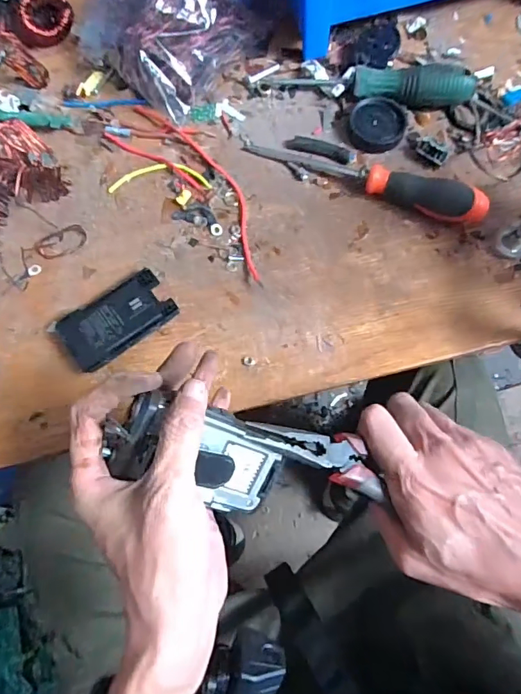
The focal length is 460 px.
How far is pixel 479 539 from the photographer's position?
263mm

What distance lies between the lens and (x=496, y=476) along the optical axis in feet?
0.908

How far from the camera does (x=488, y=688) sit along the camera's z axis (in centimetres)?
41.1

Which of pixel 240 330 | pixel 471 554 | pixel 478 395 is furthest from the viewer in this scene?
pixel 478 395

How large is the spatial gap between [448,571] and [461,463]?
0.062 meters

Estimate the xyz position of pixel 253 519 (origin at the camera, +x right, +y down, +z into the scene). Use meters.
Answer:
(-0.016, 0.371, 1.001)

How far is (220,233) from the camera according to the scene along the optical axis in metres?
0.411

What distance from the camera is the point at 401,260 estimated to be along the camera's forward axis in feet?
1.322

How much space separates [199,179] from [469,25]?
33.0cm

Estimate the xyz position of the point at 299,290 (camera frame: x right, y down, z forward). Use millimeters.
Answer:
(33, -48, 397)

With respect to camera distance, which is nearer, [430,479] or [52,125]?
[430,479]

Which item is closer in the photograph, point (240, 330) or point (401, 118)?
point (240, 330)

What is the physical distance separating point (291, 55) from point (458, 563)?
0.479 m

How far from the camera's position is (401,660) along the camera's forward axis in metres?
0.428

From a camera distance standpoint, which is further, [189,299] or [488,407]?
[488,407]

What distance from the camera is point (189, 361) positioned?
276mm

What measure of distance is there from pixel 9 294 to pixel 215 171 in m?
0.212

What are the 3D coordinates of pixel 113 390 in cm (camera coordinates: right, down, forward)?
(-8.1, 2.4, 25.6)

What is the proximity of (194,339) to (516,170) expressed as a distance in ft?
1.074

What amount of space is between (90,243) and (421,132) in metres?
0.323

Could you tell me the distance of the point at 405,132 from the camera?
0.439 meters

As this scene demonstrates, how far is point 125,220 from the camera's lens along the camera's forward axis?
0.420m

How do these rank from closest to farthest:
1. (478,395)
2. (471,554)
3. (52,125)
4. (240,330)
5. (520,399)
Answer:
1. (471,554)
2. (240,330)
3. (52,125)
4. (478,395)
5. (520,399)
